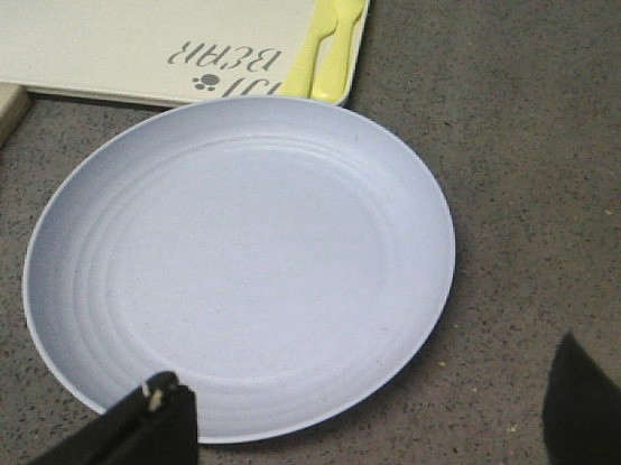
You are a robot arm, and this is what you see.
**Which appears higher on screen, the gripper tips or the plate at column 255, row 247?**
the plate at column 255, row 247

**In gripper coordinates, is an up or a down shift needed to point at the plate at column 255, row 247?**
down

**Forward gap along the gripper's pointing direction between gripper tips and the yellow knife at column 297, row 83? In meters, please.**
0.328

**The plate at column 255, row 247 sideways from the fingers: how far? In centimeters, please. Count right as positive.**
-6.4

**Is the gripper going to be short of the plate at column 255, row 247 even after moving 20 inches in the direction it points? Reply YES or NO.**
NO

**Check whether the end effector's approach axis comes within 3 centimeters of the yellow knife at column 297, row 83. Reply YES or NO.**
NO

